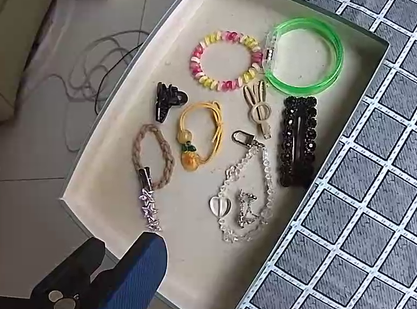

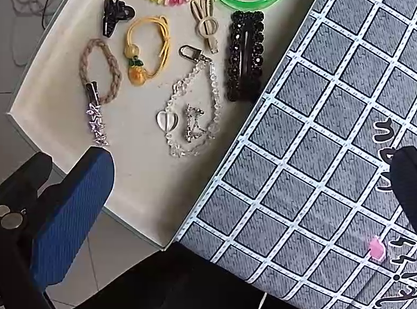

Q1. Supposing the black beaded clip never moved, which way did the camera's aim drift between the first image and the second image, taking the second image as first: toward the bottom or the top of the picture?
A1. the top

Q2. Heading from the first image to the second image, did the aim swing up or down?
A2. down

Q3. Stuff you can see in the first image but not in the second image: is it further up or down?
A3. up

